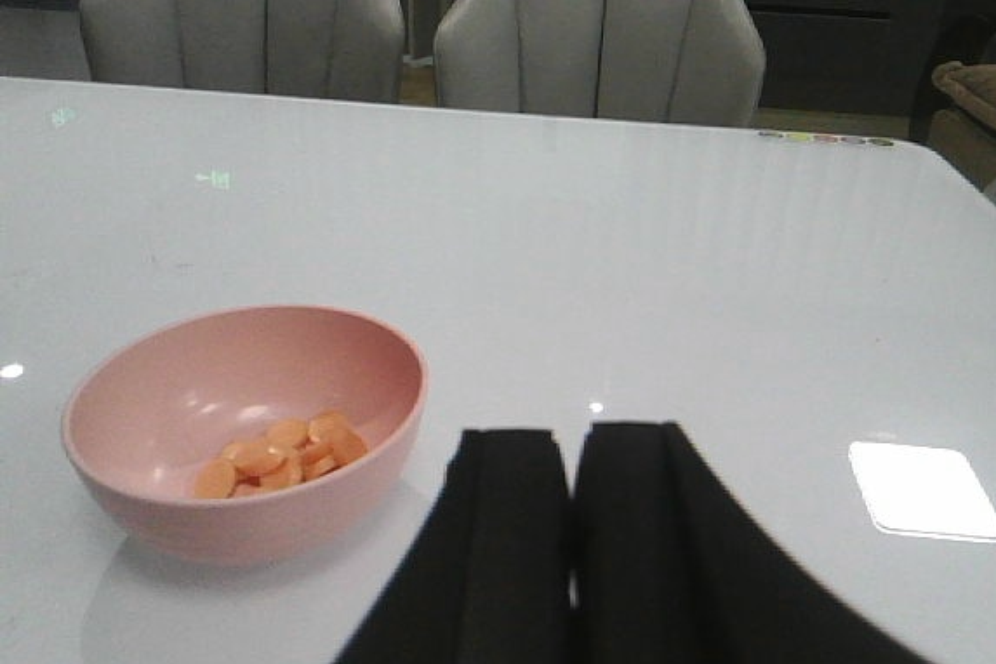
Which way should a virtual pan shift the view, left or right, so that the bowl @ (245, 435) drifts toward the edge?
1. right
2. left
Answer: 1.
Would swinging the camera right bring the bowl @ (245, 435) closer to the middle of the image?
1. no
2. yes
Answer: 1.
